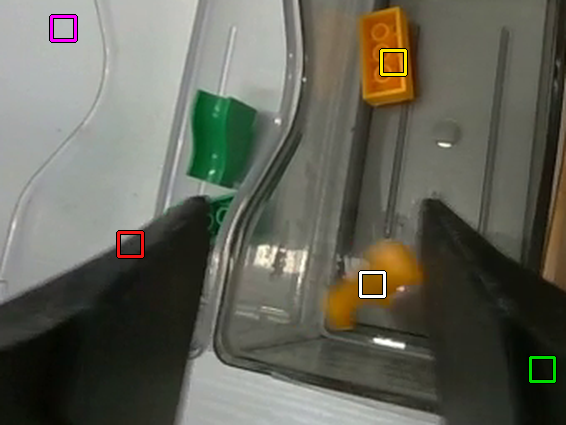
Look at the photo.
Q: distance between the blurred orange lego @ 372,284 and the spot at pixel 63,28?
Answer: 7.6 inches
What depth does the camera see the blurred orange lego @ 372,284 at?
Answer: 8.8 inches
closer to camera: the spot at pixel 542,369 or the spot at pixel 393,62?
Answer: the spot at pixel 542,369
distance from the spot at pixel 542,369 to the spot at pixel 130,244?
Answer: 2.9 inches
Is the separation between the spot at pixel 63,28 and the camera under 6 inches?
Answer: no
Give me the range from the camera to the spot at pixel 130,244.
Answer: 4.6 inches
